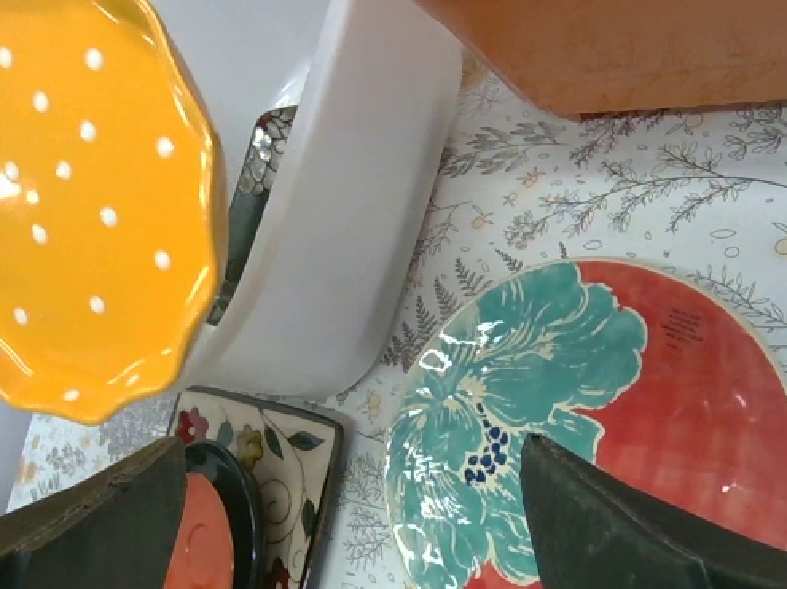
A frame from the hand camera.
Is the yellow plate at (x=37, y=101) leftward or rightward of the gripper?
left

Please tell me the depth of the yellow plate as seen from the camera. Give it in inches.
10.2 inches

